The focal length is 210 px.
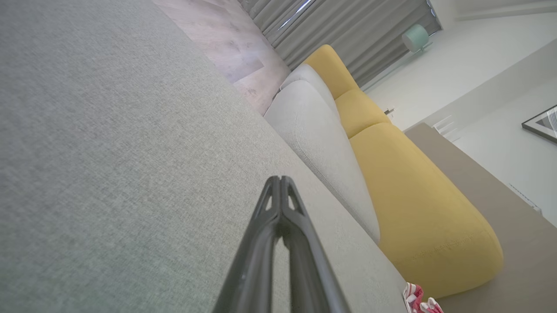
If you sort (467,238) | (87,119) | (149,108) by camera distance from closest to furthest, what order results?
(87,119) < (149,108) < (467,238)

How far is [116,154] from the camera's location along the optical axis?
0.141m

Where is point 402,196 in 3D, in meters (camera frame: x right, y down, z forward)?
(0.551, 0.136, 0.937)

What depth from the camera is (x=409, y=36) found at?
8.521 ft

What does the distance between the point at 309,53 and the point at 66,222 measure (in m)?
3.715

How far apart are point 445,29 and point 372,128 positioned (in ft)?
8.573

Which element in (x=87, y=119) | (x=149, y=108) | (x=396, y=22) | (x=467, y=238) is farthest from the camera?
(x=396, y=22)

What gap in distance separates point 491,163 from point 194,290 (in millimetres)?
1948

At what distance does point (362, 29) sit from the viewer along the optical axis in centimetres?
306.4

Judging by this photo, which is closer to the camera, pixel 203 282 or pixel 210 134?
pixel 203 282

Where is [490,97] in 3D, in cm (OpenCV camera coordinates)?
(167.0, -54.2, 159.9)

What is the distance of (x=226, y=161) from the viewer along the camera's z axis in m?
0.224

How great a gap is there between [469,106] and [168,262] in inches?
89.55

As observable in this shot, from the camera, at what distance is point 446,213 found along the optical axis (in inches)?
29.95

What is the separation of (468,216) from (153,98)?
0.974 metres

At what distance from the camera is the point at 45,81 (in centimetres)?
12.9

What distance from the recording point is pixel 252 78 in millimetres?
1692

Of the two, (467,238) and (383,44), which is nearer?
(467,238)

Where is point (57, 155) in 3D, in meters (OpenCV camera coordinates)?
(-0.125, -0.006, 0.115)

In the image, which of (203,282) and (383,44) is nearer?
(203,282)

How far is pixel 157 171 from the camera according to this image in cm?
15.7

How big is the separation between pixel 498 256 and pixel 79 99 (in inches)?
43.93

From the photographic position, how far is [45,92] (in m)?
0.126
